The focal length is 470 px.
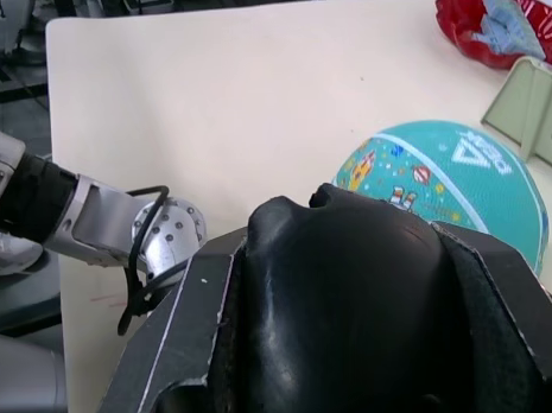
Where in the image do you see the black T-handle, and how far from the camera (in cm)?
[347, 332], 6.9 cm

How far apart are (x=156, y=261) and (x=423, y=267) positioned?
291 millimetres

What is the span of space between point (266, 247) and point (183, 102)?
55.3 cm

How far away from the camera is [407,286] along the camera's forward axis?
0.073m

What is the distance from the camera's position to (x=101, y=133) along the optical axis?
556 millimetres

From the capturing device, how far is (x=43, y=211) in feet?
1.080

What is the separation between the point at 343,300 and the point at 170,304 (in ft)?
0.085

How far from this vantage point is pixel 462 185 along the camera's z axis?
0.288 metres

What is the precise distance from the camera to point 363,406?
0.067 m

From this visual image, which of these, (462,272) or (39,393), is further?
(39,393)

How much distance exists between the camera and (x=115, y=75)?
636mm

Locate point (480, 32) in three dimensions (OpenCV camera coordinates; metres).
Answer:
(0.323, -0.276, 0.716)

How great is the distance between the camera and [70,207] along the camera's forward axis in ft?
1.102

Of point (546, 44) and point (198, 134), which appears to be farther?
point (546, 44)

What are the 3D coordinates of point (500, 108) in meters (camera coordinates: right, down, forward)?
(0.268, -0.117, 0.540)

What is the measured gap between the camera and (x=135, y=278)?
1.154 feet

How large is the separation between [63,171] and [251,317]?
31.8 cm

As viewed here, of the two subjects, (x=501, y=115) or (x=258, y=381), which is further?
(x=501, y=115)
